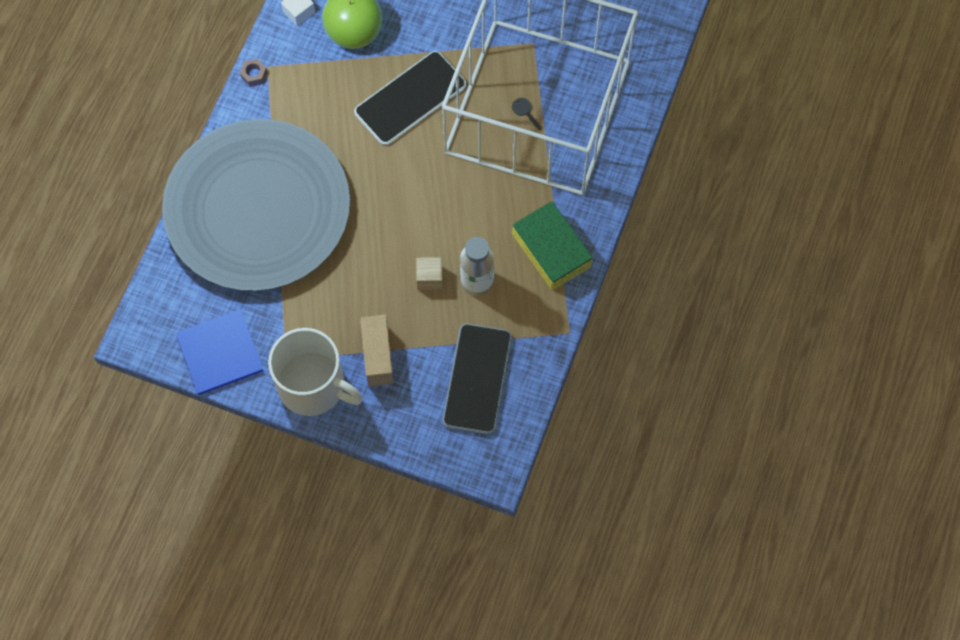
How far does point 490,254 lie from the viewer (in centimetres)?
213.3

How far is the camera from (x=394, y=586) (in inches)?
107.48

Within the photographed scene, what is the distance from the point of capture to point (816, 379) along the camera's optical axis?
112.23 inches

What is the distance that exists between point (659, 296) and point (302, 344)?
3.050 ft

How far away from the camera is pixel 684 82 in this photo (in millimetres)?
3045

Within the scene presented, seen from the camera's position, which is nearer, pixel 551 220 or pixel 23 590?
pixel 551 220

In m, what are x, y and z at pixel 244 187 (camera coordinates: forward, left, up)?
(2.262, 0.317, 0.178)

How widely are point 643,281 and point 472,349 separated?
0.798 m

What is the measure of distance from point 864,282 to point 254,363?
1.216 metres

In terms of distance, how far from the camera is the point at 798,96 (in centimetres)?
303.5

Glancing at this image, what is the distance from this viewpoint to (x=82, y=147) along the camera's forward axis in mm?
3002

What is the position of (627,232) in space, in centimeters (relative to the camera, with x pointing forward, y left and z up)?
(294.4, -25.9, 15.3)

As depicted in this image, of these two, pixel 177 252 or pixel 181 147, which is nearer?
pixel 177 252

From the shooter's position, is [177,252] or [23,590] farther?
[23,590]

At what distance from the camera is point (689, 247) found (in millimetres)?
2934

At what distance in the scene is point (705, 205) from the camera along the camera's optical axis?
116.60 inches

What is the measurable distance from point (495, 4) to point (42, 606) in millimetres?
1229
